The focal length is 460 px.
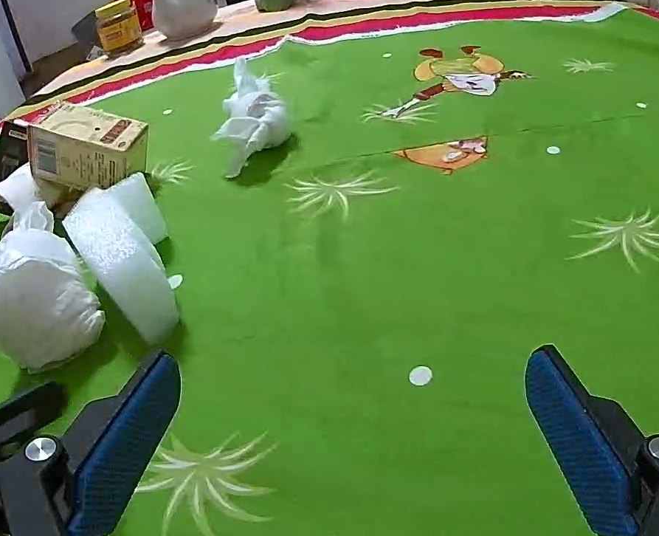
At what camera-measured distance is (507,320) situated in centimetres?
20.2

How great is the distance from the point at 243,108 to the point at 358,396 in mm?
244

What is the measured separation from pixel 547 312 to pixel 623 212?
100 millimetres

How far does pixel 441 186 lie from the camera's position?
285 mm

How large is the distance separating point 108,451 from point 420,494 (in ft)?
0.393

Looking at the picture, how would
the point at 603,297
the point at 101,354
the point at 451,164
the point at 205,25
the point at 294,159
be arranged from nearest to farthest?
the point at 603,297 < the point at 101,354 < the point at 451,164 < the point at 294,159 < the point at 205,25

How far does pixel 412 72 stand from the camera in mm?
428

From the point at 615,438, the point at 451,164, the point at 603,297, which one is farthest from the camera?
the point at 451,164

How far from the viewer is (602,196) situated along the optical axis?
0.818 feet

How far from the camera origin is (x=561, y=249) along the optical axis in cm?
22.6

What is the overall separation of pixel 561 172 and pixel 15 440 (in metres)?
0.335

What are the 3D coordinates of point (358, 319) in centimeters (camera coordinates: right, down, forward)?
(1.4, 2.5, 22.1)

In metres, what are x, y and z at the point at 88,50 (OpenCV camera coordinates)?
(-2.201, -1.885, 3.319)

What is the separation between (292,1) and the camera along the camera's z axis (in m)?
0.763

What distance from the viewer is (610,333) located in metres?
0.183

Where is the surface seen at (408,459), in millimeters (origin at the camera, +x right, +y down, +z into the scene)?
(30, 75, 165)

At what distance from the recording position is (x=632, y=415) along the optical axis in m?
0.152

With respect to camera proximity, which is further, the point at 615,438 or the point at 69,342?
the point at 69,342

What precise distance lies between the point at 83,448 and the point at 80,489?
10mm

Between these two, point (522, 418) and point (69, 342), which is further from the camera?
point (69, 342)

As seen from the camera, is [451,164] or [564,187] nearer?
[564,187]

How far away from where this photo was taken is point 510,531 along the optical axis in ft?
0.444

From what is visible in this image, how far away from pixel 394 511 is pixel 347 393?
57mm
